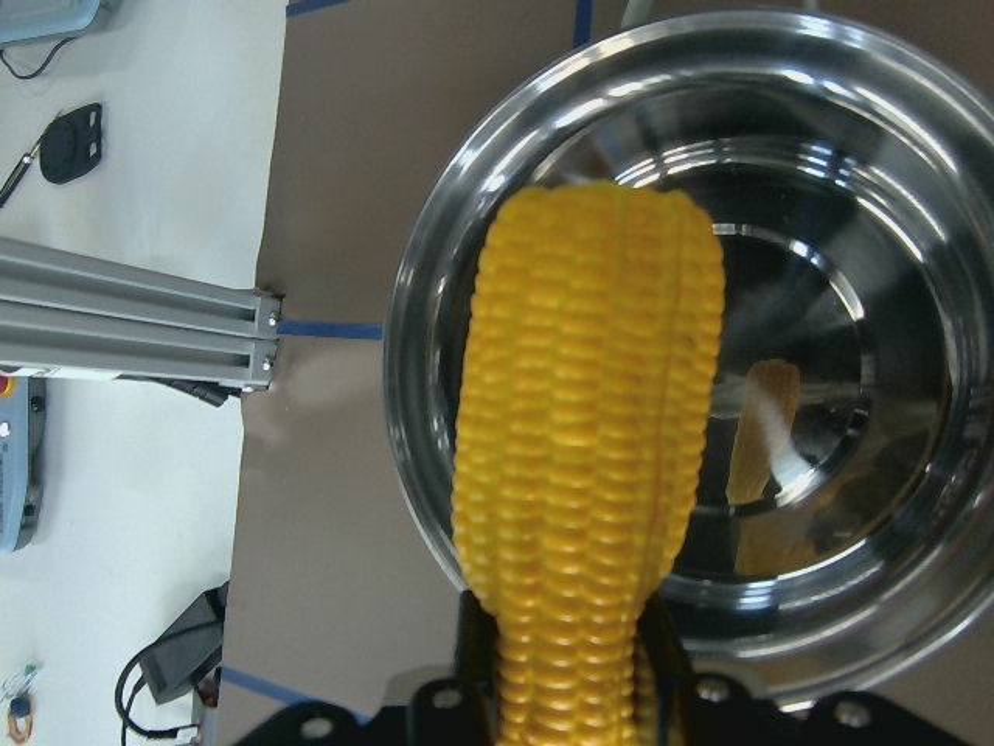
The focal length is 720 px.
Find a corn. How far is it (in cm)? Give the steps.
Position in the image: (600, 451)
Edge pixels: (455, 451), (697, 483)
Span in pixels = sqrt((697 - 455)^2 + (483 - 451)^2) = 244 px
True span: about 4.6 cm
Distance from the camera = focal length * true span / span in pixels = 720 * 4.6 / 244 = 13.6 cm
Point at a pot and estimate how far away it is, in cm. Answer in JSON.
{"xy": [868, 202], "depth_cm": 28.4}
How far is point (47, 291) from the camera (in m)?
0.370
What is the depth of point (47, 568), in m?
0.733
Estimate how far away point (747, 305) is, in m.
0.324
